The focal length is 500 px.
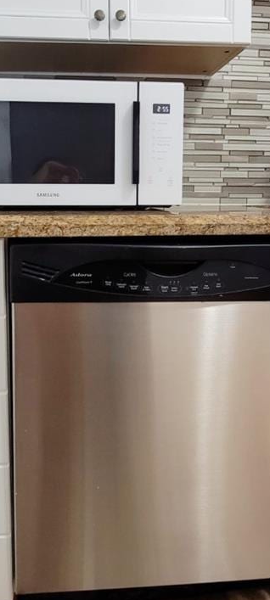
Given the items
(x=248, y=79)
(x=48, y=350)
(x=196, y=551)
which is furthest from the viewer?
(x=248, y=79)

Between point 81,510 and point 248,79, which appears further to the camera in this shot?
point 248,79

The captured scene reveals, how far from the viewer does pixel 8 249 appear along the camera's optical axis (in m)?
0.97

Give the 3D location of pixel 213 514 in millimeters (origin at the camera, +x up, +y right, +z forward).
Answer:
(-461, 170, 1177)

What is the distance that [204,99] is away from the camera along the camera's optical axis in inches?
62.5

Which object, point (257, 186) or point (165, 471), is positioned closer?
point (165, 471)

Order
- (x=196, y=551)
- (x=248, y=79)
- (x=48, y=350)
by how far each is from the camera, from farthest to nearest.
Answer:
1. (x=248, y=79)
2. (x=196, y=551)
3. (x=48, y=350)

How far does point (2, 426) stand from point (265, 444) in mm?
561

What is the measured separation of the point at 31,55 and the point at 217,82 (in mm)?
623

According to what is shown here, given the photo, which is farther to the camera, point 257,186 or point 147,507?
point 257,186

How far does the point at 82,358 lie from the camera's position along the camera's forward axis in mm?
1026

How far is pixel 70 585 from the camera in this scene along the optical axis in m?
1.17

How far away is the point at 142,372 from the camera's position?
105 centimetres

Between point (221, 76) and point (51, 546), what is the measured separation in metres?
1.41

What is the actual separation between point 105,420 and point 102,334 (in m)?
0.18

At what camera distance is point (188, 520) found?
1.17 meters

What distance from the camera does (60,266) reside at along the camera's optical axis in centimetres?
98

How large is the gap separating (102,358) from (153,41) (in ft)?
2.57

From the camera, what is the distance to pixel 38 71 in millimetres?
1480

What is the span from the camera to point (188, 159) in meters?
1.62

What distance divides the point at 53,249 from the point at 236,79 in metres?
1.01

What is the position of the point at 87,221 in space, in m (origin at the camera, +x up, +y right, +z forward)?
(0.15, -0.09, 0.95)

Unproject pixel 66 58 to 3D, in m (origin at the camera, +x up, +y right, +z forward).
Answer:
(0.70, -0.20, 1.36)
